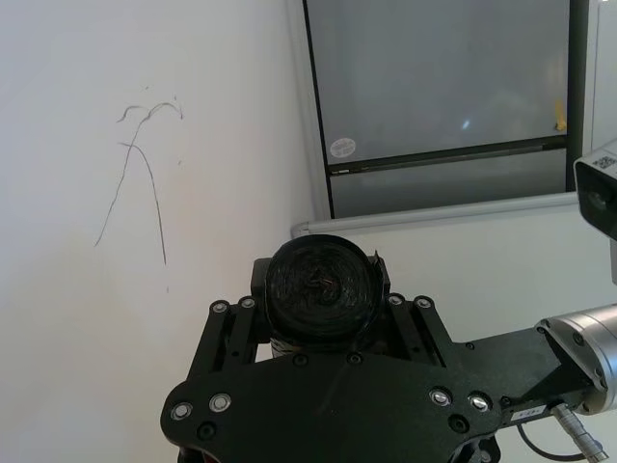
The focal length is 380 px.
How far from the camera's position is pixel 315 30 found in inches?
41.30

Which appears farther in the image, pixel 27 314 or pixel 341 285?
pixel 27 314

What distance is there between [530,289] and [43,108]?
94.2 centimetres

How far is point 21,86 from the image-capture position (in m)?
0.203

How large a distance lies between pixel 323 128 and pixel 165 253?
85.4cm

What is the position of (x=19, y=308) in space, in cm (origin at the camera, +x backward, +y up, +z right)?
(-20.7, -4.1, -15.9)

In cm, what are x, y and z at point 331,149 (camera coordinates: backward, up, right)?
(-113.8, 25.1, 7.0)

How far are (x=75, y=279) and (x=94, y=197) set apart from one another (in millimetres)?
57

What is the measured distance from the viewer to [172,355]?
0.369 metres

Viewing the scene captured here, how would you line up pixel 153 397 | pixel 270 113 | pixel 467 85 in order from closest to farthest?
1. pixel 153 397
2. pixel 270 113
3. pixel 467 85

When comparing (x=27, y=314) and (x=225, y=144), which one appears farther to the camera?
(x=225, y=144)

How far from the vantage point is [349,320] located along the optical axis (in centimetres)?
14.1

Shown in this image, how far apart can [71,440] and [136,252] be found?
13.5 cm

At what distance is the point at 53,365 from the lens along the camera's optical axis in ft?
0.764

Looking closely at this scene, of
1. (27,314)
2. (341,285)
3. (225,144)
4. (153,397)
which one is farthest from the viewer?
(225,144)

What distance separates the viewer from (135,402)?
31.1 cm

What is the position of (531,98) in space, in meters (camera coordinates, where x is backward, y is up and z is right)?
(-1.066, 0.380, 0.635)

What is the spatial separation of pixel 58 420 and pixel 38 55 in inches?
8.67

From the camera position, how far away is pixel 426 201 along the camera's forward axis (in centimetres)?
118.5

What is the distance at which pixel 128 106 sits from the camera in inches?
11.53

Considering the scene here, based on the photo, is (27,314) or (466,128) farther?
(466,128)

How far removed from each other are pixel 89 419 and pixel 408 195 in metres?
1.061

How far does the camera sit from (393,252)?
2.857 feet
